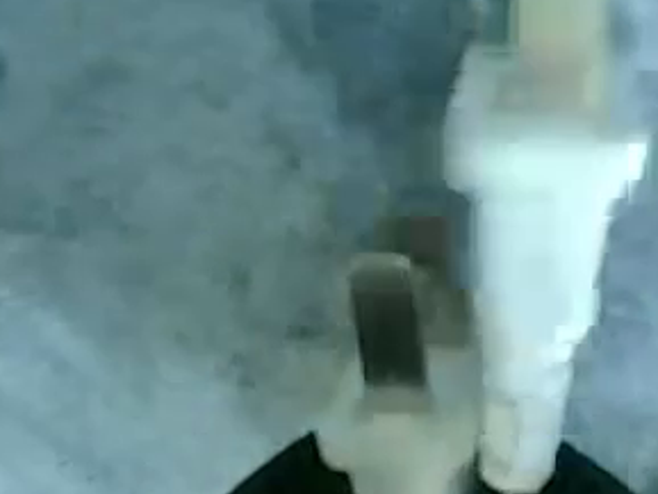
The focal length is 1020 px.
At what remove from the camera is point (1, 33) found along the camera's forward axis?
0.373ft

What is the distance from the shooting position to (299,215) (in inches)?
4.47

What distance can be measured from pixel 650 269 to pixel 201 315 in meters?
0.06

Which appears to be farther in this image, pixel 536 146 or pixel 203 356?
pixel 203 356

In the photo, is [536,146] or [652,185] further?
[652,185]

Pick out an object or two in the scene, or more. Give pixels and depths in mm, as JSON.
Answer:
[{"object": "white two-prong plug", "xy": [529, 196], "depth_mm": 77}]

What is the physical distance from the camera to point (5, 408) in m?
0.15

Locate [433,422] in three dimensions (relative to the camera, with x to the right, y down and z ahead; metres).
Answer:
(0.011, 0.018, 0.105)

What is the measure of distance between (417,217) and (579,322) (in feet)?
0.09

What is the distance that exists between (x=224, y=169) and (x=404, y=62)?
0.03m

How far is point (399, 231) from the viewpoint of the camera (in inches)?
4.32

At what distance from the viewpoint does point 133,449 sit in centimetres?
15.0

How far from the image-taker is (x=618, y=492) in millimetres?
108

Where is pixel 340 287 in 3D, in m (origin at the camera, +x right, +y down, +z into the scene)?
(0.001, 0.005, 0.118)

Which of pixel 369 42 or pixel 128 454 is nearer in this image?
pixel 369 42

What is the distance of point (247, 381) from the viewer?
0.13 m

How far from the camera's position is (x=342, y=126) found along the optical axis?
0.10m
